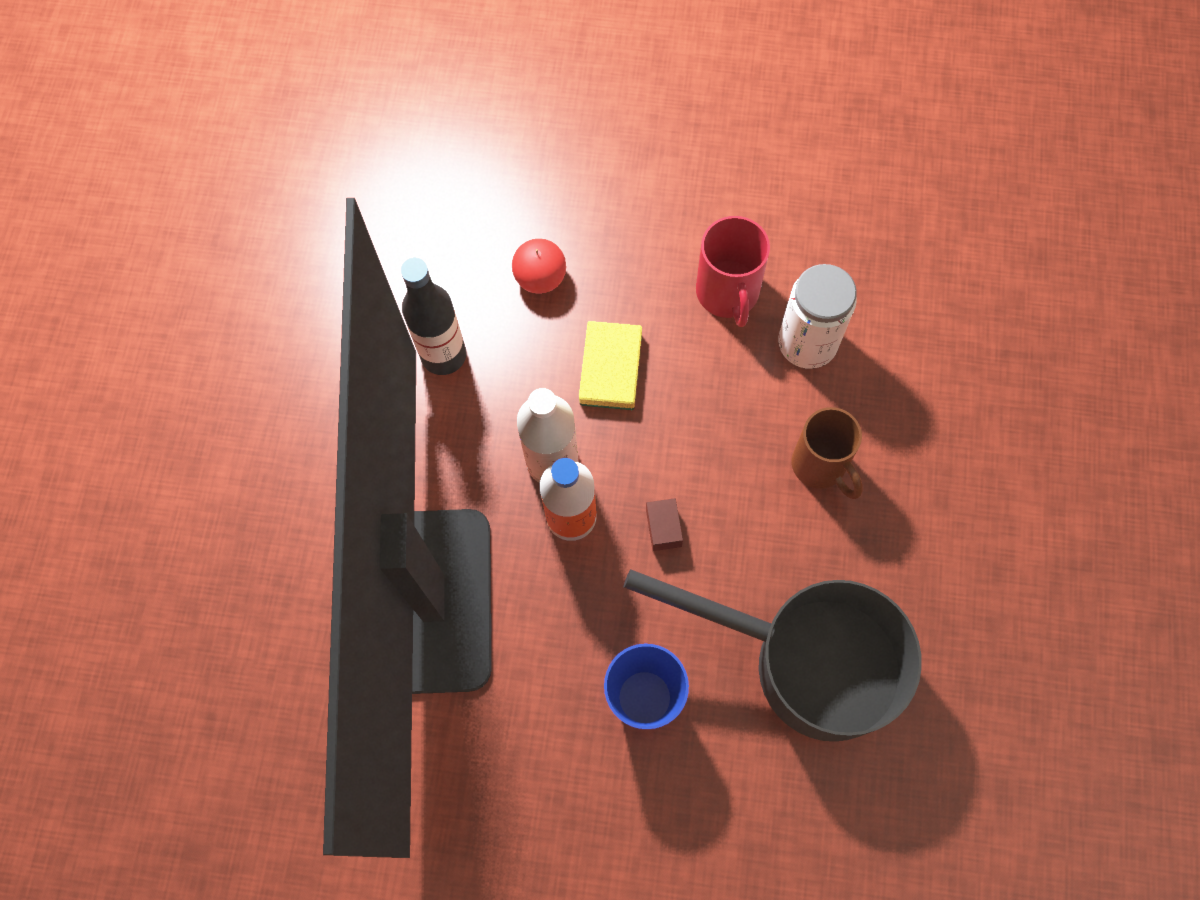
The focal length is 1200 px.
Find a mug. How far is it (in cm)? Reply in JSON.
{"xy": [736, 256], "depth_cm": 156.0}
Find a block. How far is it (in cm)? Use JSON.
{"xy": [664, 524], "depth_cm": 143.1}
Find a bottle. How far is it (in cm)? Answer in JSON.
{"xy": [546, 431], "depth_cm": 133.1}
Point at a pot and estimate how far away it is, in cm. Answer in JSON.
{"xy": [821, 654], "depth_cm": 140.5}
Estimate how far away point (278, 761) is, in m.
1.380
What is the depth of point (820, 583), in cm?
134.0
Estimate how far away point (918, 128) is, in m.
1.641
